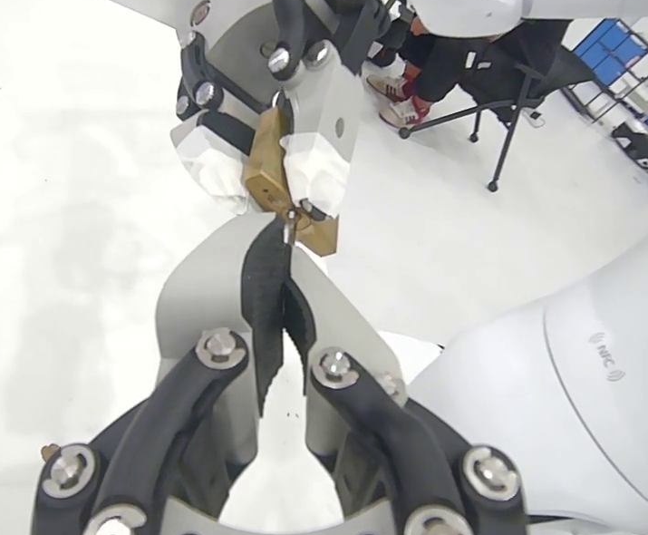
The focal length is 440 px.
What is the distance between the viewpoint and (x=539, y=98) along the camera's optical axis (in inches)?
87.15

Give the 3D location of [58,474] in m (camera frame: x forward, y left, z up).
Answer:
(0.069, 0.045, -0.035)

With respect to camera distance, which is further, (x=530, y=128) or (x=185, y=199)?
(x=530, y=128)

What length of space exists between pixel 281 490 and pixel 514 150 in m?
3.41

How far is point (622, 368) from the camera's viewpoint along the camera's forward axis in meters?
0.33

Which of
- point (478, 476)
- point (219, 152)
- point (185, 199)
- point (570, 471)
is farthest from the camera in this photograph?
point (185, 199)

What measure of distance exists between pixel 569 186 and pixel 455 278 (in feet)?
7.46

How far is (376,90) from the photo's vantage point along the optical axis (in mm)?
2459

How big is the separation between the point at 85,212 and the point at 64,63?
0.675 ft

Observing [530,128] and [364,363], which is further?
[530,128]

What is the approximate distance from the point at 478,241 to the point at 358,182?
71.9 centimetres

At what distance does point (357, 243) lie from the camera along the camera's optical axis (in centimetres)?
159.2

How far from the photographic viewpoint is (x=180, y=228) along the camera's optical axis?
0.41 metres

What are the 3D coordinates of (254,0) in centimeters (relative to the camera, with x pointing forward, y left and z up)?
(14.5, 2.4, 9.3)

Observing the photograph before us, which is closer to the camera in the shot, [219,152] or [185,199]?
[219,152]

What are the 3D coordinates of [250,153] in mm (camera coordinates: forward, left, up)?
(139, 24, 37)

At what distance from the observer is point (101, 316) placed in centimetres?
31.9

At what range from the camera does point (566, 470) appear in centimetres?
34.7

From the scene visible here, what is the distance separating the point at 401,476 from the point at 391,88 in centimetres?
258.9

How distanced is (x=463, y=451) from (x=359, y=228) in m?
1.59

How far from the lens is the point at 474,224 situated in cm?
221.5

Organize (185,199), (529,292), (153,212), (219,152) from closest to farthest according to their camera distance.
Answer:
1. (219,152)
2. (153,212)
3. (185,199)
4. (529,292)

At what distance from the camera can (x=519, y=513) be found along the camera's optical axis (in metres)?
0.07
